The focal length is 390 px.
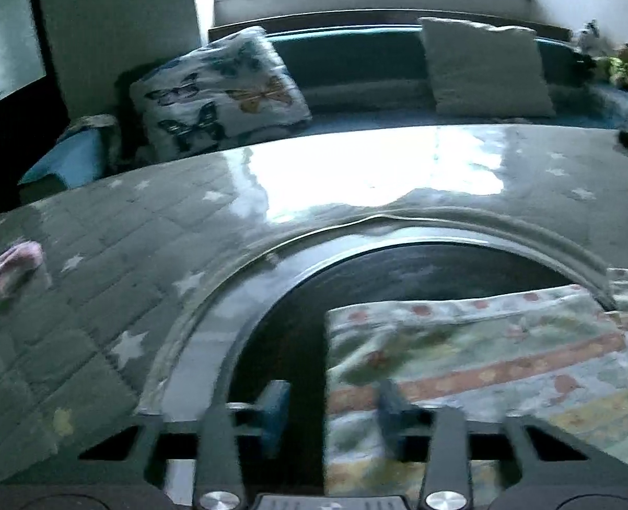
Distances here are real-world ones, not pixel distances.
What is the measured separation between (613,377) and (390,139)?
1.091 feet

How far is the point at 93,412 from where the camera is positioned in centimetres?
17.0

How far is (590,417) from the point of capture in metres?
0.134

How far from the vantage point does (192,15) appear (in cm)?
149.2

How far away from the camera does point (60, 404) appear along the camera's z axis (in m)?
0.175

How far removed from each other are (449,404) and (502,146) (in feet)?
1.093

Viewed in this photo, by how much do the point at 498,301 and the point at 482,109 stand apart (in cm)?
160.9

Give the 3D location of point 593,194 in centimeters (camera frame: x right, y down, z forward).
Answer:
(26.1, -6.5, 29.6)

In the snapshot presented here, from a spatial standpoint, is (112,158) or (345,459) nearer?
(345,459)

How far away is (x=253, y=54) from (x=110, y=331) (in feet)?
4.741

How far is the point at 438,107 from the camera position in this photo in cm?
157.4

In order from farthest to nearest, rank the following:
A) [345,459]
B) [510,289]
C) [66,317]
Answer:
[66,317], [510,289], [345,459]

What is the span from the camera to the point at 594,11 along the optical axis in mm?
1451

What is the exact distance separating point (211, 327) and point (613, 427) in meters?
0.218

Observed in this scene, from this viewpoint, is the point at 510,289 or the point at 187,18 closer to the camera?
the point at 510,289

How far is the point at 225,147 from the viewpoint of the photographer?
53.50 inches

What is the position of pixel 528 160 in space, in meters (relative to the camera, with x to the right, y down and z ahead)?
(0.222, -0.104, 0.356)

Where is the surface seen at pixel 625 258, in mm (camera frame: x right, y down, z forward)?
(224, -4, 215)

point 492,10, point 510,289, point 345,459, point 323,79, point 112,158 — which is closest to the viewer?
point 345,459

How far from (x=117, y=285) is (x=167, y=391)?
0.112 m

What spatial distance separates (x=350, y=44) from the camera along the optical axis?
5.014 ft

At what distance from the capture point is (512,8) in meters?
2.039

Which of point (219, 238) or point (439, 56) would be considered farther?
point (439, 56)
